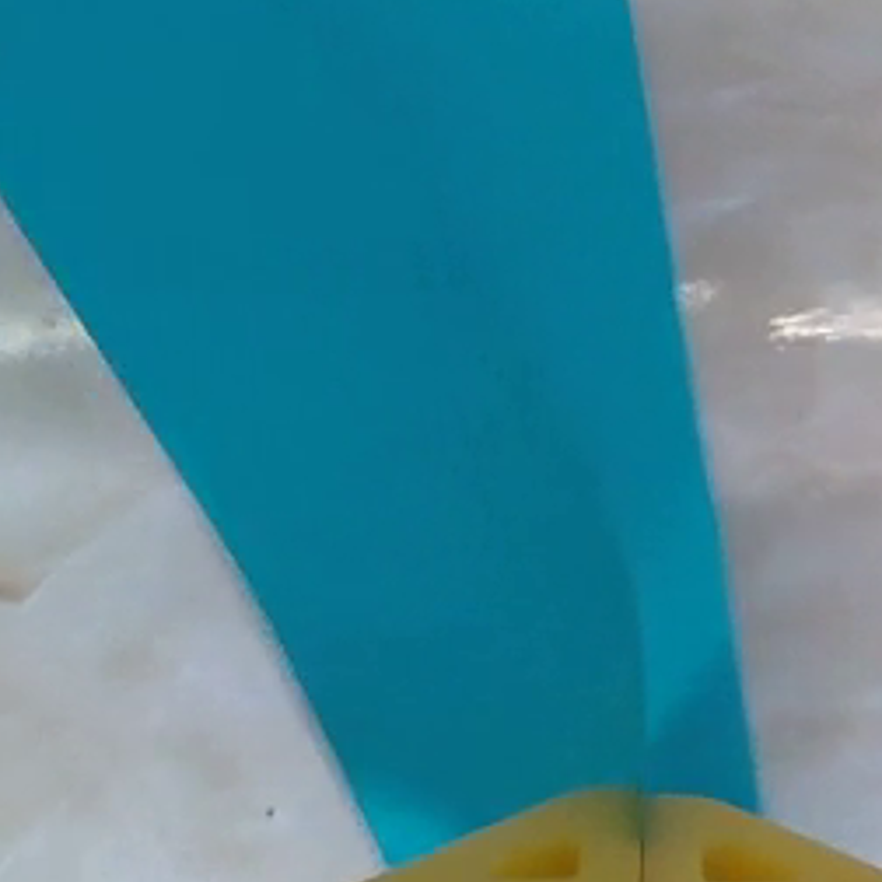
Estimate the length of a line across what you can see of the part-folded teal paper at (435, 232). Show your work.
Actual span: about 6.7 cm
Edges: (80, 309), (655, 185)
Apparent span = sqrt((655 - 80)^2 + (309 - 185)^2) = 588 px
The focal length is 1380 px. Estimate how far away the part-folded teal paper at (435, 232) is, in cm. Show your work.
Distance from the camera = focal length * actual span / apparent span = 1380 * 6.7 / 588 = 15.7 cm
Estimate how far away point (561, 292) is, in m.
0.161
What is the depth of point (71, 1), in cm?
15.1
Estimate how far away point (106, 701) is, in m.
0.158
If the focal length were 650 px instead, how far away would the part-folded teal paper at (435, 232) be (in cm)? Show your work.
Distance from the camera = focal length * actual span / apparent span = 650 * 6.7 / 588 = 7.4 cm
